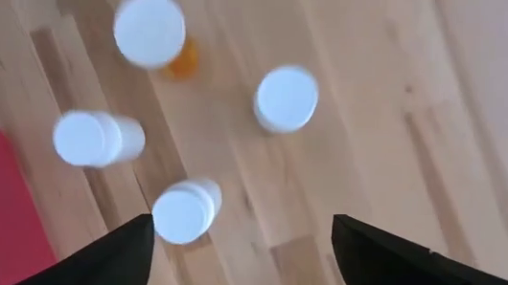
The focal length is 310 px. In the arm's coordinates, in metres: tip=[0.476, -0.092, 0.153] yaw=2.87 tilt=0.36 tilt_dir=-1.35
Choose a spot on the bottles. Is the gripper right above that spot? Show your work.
Bottles: pixel (184, 210)
Spot straight below the gripper: (261, 186)
Error right in the picture ≈ -0.046 m
Error up in the picture ≈ -0.010 m
Picture right, in the arm's axes = (cos(yaw), sin(yaw)) = (cos(2.87), sin(2.87)) = (-0.963, 0.268)
Picture up, in the arm's axes = (-sin(yaw), cos(yaw)) = (-0.268, -0.963)
Move = error right × picture right + error up × picture up = -0.046 × (-0.963, 0.268) + (-0.010) × (-0.268, -0.963) = (0.047, -0.003) m
Target = tip + move = (0.476, -0.092) + (0.047, -0.003) = (0.523, -0.095) m
Length of the move = √(0.047² + (-0.003)²) = 0.047 m
Lined up (within 0.02 m)? 0.047 ≥ 0.02, so no
